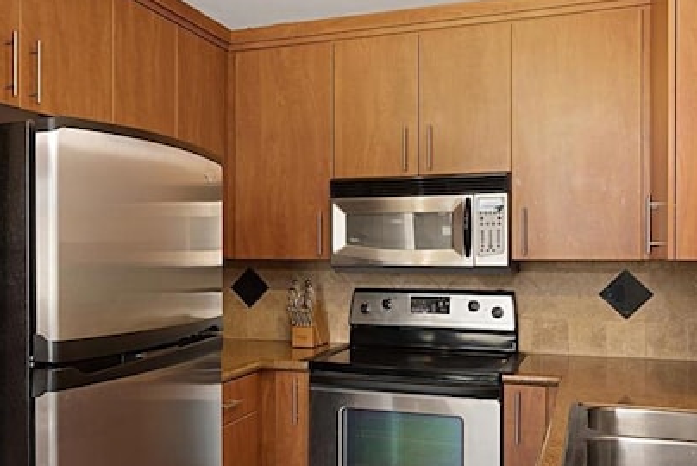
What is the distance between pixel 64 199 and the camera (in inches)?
64.0

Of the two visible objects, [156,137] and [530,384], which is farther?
[530,384]

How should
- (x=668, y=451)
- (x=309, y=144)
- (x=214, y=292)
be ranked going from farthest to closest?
1. (x=309, y=144)
2. (x=214, y=292)
3. (x=668, y=451)

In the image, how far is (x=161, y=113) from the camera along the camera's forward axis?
2.85 m

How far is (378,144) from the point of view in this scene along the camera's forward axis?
324 cm

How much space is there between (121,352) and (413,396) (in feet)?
4.41

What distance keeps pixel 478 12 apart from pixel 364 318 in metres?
1.35

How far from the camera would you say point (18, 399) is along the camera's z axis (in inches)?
63.1

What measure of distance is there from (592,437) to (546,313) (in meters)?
1.42

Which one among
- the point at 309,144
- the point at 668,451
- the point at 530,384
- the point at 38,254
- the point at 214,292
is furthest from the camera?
the point at 309,144

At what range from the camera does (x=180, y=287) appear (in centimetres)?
203

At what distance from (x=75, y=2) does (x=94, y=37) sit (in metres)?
0.13

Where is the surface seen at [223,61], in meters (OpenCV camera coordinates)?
(-0.54, -0.74, 3.39)

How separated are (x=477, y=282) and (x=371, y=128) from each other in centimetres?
80

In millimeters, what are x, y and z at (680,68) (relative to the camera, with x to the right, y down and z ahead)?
(887, -441, 2206)

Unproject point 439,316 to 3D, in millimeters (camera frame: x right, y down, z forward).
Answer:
(382, 357, 3382)

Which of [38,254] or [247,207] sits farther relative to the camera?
[247,207]

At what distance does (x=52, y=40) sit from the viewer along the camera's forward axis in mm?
2244

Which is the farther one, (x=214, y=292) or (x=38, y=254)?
(x=214, y=292)

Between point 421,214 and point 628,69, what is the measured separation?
35.6 inches

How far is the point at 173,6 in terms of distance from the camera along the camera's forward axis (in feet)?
9.51

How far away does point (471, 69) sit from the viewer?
3.12 m

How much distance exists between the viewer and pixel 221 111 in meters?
3.35
